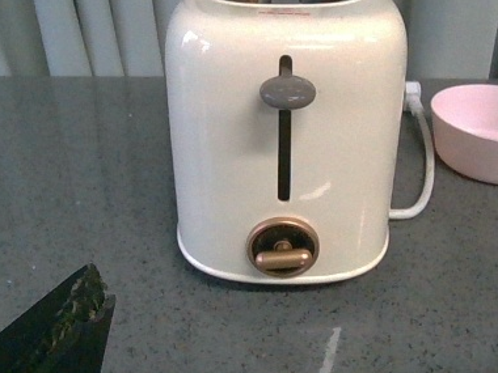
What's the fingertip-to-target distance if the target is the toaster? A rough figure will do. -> 13 centimetres
